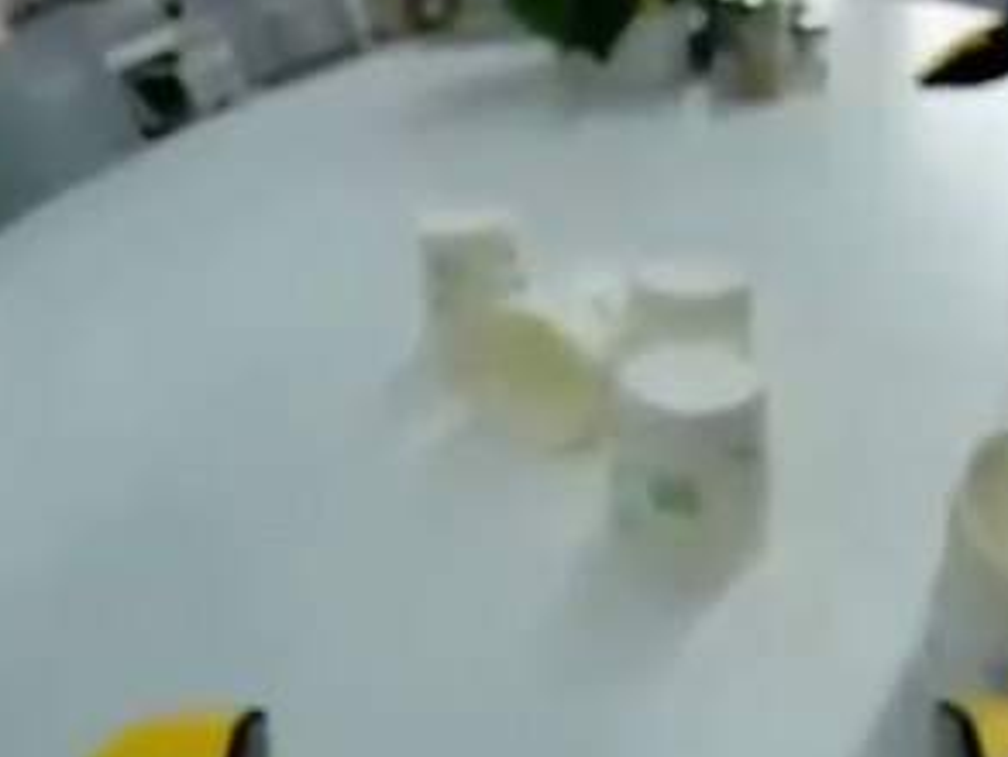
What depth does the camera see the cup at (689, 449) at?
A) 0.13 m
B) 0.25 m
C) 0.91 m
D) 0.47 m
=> B
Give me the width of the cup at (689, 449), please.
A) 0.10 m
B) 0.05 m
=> B
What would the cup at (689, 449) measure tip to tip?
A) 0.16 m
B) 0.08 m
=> B
